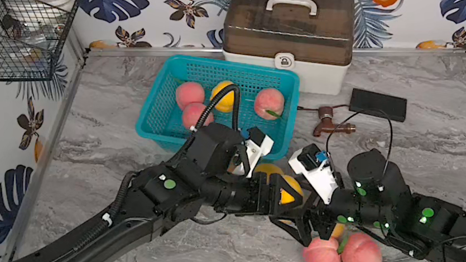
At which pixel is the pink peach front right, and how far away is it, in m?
(361, 256), 0.800 m
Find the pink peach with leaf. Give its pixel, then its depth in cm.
(191, 92), 105.6 cm
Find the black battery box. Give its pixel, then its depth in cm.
(372, 103), 110.0 cm
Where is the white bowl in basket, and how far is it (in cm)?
(43, 11), 81.6 cm
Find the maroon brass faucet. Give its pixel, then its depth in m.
(326, 113), 1.069 m
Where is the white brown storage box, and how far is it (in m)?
(310, 30), 1.095 m
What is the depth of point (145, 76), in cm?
118.5
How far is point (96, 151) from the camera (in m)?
1.03
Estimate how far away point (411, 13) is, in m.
1.18
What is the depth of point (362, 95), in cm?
112.4
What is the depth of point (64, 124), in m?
1.10
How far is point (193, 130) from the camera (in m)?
0.60
